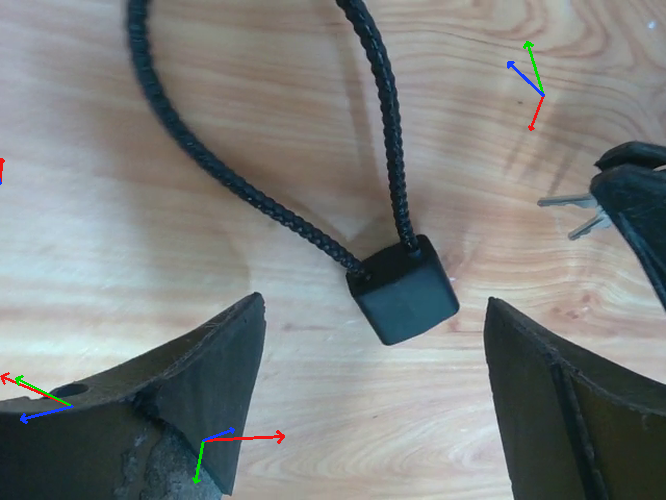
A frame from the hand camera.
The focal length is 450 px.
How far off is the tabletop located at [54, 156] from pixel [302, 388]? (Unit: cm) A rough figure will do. 12 cm
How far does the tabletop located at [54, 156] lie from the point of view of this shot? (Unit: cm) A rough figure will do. 13 cm
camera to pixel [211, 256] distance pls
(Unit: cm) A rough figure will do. 15 cm
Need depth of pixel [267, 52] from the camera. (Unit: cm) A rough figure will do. 13 cm
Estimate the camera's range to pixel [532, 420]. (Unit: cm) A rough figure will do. 10 cm
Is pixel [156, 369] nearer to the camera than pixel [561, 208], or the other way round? pixel [156, 369]
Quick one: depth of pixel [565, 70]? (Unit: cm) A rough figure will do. 15 cm
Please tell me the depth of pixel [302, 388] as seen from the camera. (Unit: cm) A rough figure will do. 19 cm
